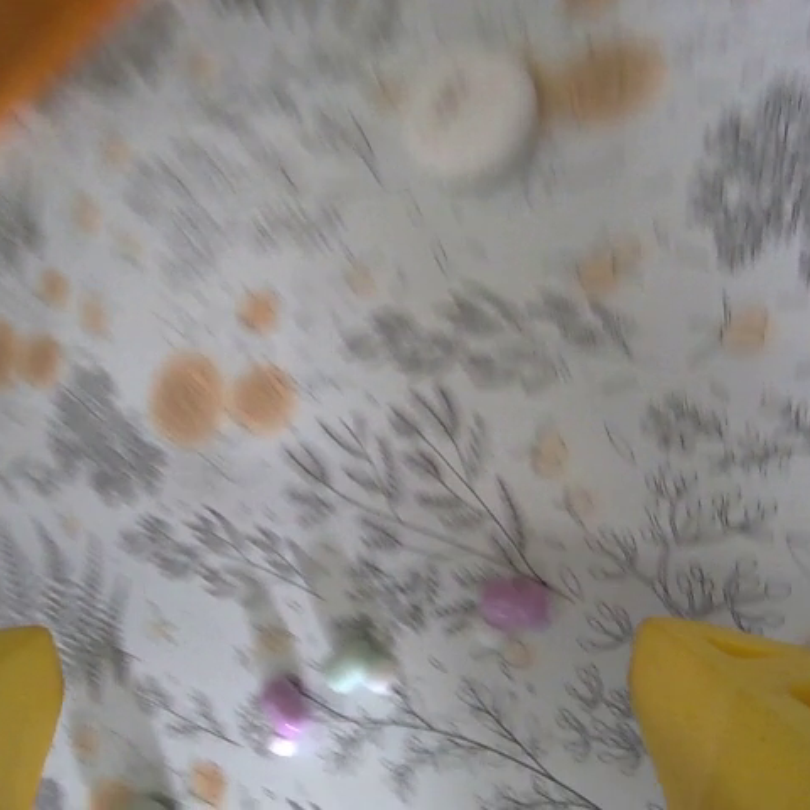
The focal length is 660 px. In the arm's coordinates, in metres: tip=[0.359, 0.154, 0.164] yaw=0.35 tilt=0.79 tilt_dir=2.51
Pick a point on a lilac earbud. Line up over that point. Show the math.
Lilac earbud: at (286, 704)
Where the gripper would land: (553, 584)
Offset right in the picture ≈ -0.100 m
Offset up in the picture ≈ -0.046 m
Picture right, in the arm's axes = (cos(yaw), sin(yaw)) = (cos(0.35), sin(0.35)) = (0.939, 0.343)
Picture up, in the arm's axes = (-sin(yaw), cos(yaw)) = (-0.343, 0.939)
Move = offset right * picture right + offset up * picture up = -0.100 * (0.939, 0.343) + (-0.046) * (-0.343, 0.939) = (-0.078, -0.077) m
Goal = tip + move = (0.359, 0.154) + (-0.078, -0.077) = (0.281, 0.077) m
Length of the move = sqrt((-0.078)^2 + (-0.077)^2) = 0.110 m
Lined up before the move (within 0.02 m)? 0.110 >= 0.02, so no
